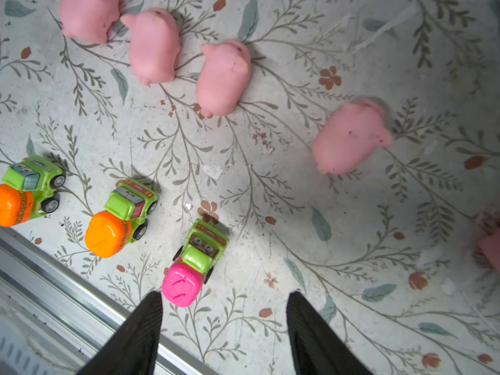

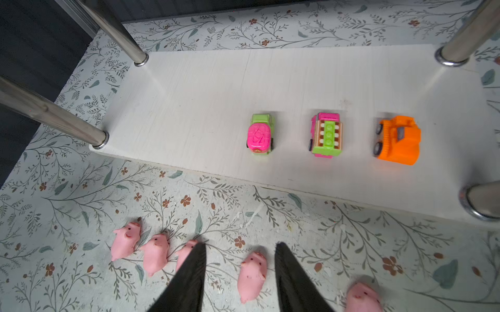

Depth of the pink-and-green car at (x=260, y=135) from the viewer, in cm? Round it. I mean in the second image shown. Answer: 18 centimeters
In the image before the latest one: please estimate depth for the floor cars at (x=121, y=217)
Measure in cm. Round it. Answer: 14 centimeters
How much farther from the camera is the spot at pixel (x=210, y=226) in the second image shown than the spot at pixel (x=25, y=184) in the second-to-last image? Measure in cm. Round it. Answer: 12 centimeters
